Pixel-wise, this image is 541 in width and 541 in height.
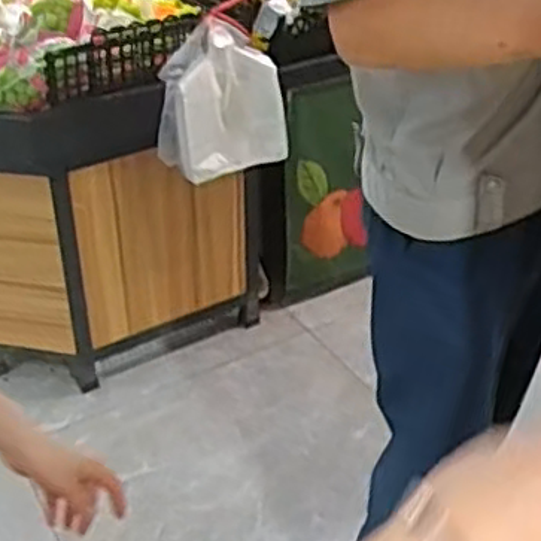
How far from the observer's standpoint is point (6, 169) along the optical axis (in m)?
1.825

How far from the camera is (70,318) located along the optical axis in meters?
2.056

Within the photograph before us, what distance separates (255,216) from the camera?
2211 millimetres

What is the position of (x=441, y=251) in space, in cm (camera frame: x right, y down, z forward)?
(21.0, -2.4, 106.5)

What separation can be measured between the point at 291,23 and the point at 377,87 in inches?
39.42

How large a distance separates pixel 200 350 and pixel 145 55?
0.850 m

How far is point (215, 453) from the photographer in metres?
1.945

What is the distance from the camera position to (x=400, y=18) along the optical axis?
82.7 cm

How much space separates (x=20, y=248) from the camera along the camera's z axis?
78.34 inches

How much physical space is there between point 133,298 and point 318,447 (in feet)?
1.874

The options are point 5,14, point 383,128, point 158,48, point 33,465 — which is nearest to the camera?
point 33,465

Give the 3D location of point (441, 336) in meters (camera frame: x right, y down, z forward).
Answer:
(0.222, 0.084, 1.134)

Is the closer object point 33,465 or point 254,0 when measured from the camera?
point 33,465

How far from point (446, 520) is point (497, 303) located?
2.415ft

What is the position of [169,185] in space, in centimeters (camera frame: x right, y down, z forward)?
(-23.8, -19.9, 199.0)

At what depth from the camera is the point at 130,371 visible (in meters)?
2.241

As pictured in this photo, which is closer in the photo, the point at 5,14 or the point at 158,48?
the point at 158,48

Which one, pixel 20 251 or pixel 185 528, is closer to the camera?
pixel 185 528

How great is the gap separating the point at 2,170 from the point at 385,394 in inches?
39.94

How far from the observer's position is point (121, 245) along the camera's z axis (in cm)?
200.4

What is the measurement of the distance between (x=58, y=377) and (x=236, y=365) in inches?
18.20

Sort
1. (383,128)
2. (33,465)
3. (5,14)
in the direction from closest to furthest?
1. (33,465)
2. (383,128)
3. (5,14)

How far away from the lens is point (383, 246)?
43.70 inches
